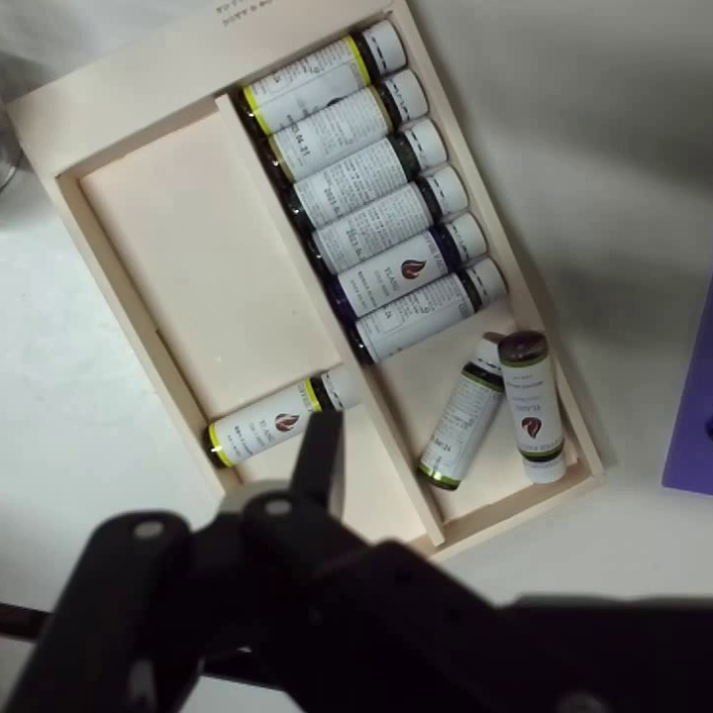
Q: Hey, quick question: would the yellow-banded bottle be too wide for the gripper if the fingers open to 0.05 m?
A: No
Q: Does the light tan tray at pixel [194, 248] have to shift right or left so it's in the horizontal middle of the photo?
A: Right
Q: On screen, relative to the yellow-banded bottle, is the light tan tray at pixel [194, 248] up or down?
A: Up
